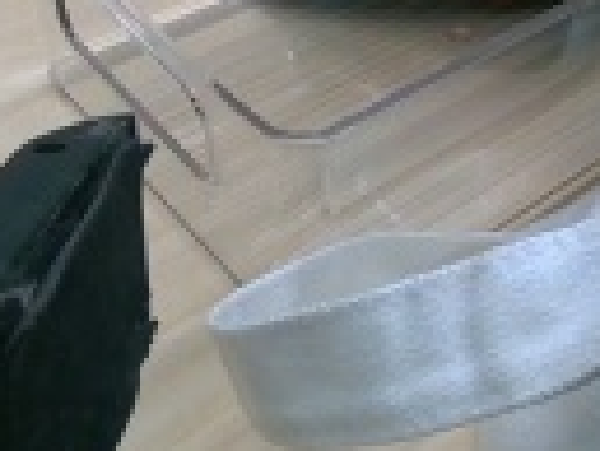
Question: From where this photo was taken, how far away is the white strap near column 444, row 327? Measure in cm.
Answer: 15.5

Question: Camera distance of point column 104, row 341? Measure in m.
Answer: 0.089

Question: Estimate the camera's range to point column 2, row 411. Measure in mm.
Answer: 71

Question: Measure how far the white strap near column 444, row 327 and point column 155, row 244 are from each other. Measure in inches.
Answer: 6.1

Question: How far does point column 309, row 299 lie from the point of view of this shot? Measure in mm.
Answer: 218

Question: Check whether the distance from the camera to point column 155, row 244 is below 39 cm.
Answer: yes

